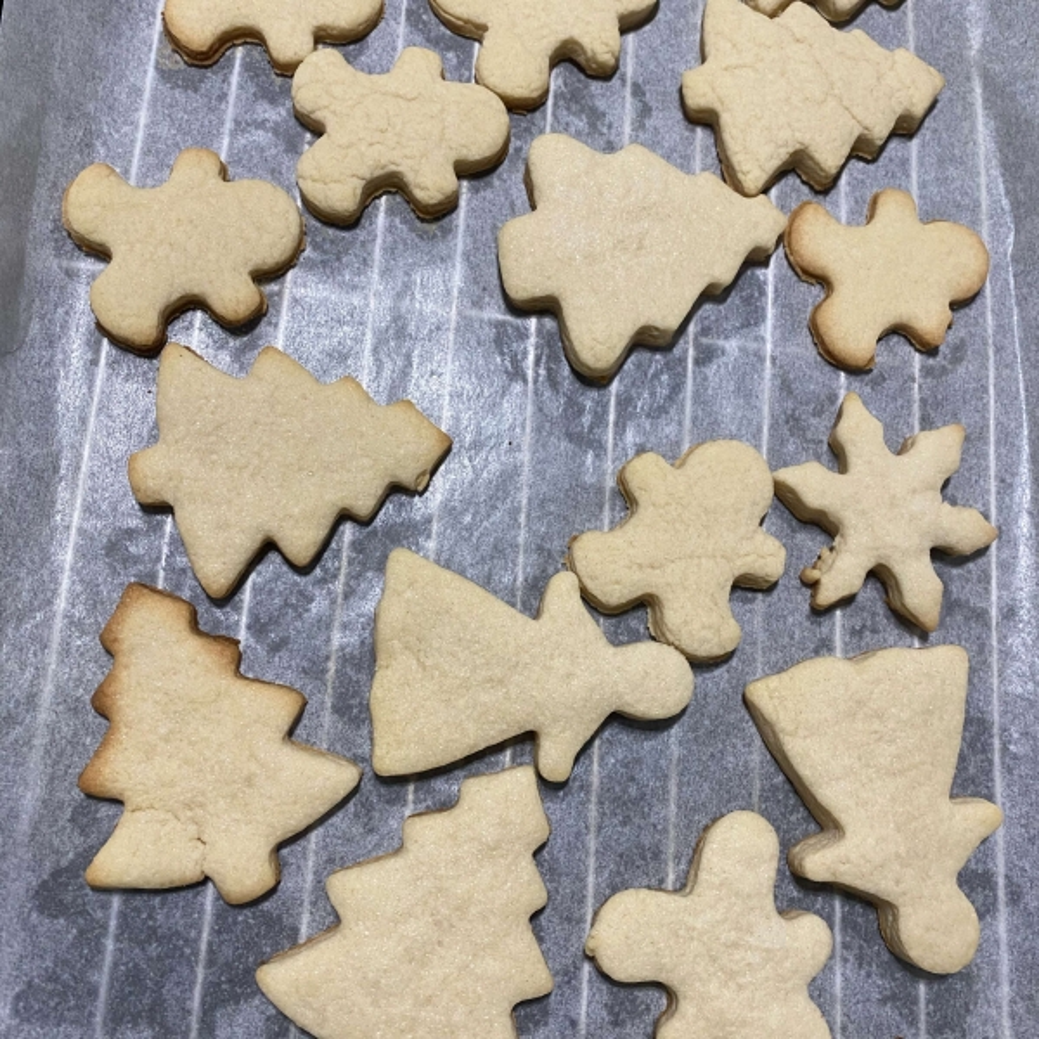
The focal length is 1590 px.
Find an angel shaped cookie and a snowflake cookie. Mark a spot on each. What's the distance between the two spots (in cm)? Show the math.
Angel shaped cookie: at (882, 788), depth ~ 44.6 cm
Snowflake cookie: at (884, 513), depth ~ 45.9 cm
Offset in the image plane ~ 7.7 cm
Depth offset = 45.9 - 44.6 = 1.3 cm
Total distance = sqrt(offset in the image plane**2 + depth offset**2) = sqrt(7.7**2 + 1.3**2) = 7.8 cm
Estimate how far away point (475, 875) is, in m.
0.425
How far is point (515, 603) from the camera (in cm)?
45.2
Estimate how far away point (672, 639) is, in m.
0.447
